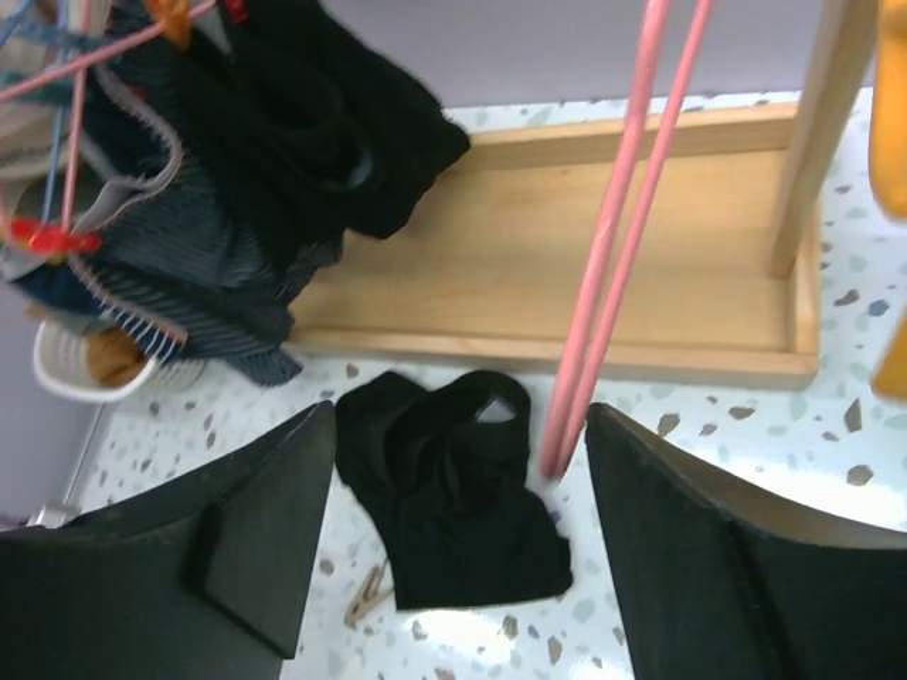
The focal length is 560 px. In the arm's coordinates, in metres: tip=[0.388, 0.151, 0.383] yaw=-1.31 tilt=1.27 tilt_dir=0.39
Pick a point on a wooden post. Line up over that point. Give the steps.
Wooden post: pixel (845, 38)
Spot straight below the gripper: (627, 514)
Offset right in the image: about 0.139 m
Offset up in the image: about 0.166 m
Image right, in the arm's axes = (cos(yaw), sin(yaw)) = (cos(-1.31), sin(-1.31)) = (0.258, -0.966)
Image up, in the arm's axes = (-sin(yaw), cos(yaw)) = (0.966, 0.258)
Move = offset right * image right + offset up * image up = 0.139 * (0.258, -0.966) + 0.166 * (0.966, 0.258) = (0.196, -0.091) m
Goal = tip + move = (0.388, 0.151) + (0.196, -0.091) = (0.584, 0.060) m
Distance to move = sqrt(0.196^2 + (-0.091)^2) = 0.216 m
Lined up before moving (within 0.02 m)? 0.216 >= 0.02, so no
